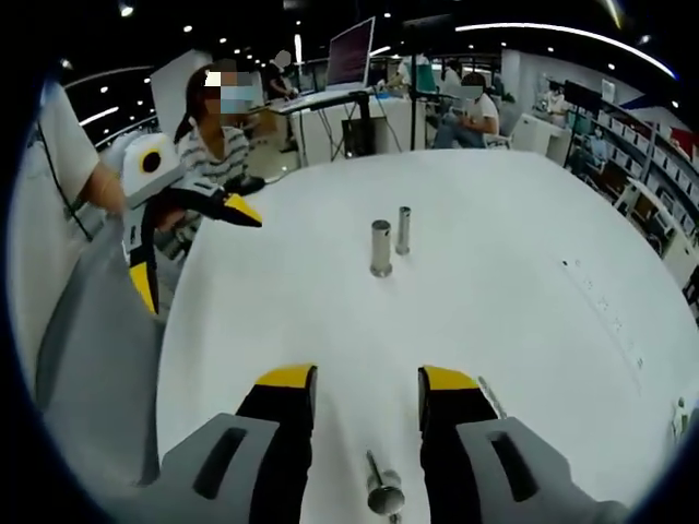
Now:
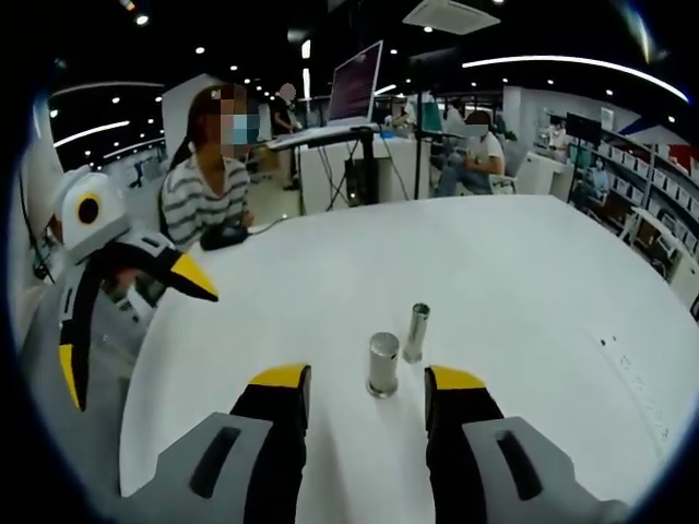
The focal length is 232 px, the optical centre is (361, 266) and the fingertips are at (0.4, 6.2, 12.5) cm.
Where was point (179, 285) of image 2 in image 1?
[230, 217]
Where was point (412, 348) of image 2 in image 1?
[401, 245]
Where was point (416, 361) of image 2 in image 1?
[407, 253]
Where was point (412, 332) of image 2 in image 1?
[400, 232]
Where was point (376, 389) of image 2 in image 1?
[376, 269]
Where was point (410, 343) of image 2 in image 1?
[399, 241]
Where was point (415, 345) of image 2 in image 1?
[403, 242]
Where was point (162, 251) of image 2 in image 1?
[214, 192]
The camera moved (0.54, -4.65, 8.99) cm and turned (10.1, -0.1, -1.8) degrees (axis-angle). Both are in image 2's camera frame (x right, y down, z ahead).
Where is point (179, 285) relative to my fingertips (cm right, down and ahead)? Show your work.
Same point in image 1: (230, 217)
Lens distortion: too large to triangulate
Depth by eye ≈ 13.9 cm
Right of the camera ≈ -14.1 cm
Down from the camera ≈ 1.5 cm
From the fingertips = (right, down, depth) − fingertips = (-14.1, 1.5, 13.9) − (0.4, 6.2, 12.5) = (-14.5, -4.7, 1.4) cm
Between the fingers? no
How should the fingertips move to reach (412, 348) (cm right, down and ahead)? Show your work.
Same point in image 1: (401, 245)
Lens distortion: too large to triangulate
Depth by eye ≈ 18.7 cm
Right of the camera ≈ 4.4 cm
Down from the camera ≈ 7.1 cm
From the fingertips = (right, down, depth) − fingertips = (4.4, 7.1, 18.7) − (0.4, 6.2, 12.5) = (4.0, 0.9, 6.2) cm
Between the fingers? no
